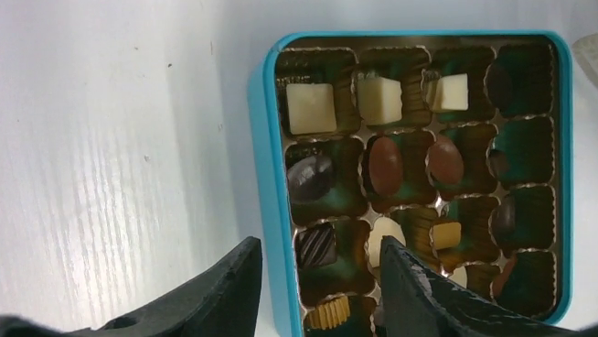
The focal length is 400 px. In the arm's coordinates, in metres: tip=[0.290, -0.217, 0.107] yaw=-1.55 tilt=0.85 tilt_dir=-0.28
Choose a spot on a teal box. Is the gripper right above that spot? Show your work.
Teal box: at (525, 130)
Where the gripper would land: (294, 228)
Gap right in the picture ≈ 0.149 m
Gap up in the picture ≈ 0.050 m
Picture right, in the arm's axes = (cos(yaw), sin(yaw)) = (cos(-1.55), sin(-1.55)) = (0.021, -1.000)
Picture up, in the arm's axes = (-sin(yaw), cos(yaw)) = (1.000, 0.021)
Move = gap right * picture right + gap up * picture up = 0.149 * (0.021, -1.000) + 0.050 * (1.000, 0.021) = (0.053, -0.148) m
Goal = tip + move = (0.290, -0.217) + (0.053, -0.148) = (0.343, -0.365) m
Distance to move = sqrt(0.053^2 + (-0.148)^2) = 0.157 m
Lined up (within 0.02 m)? 0.157 >= 0.02, so no
